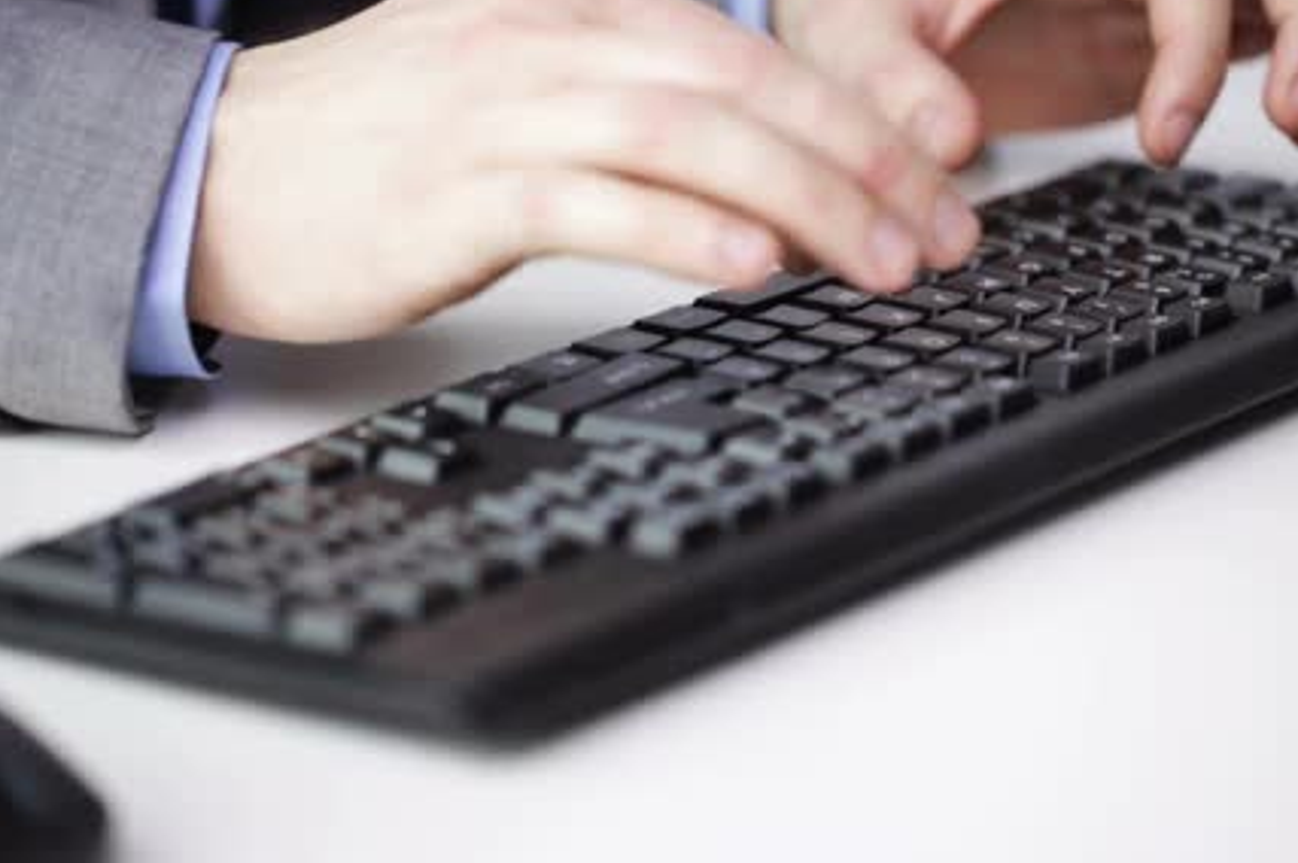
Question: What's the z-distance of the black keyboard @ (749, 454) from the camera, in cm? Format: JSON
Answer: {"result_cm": 70.0}

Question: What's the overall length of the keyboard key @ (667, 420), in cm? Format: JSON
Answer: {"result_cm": 3.8}

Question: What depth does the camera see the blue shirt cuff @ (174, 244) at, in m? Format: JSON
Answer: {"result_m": 0.795}

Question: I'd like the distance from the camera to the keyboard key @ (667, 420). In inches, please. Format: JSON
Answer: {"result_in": 28.2}

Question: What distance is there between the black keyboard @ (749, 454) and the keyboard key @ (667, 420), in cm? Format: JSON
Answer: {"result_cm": 2.5}

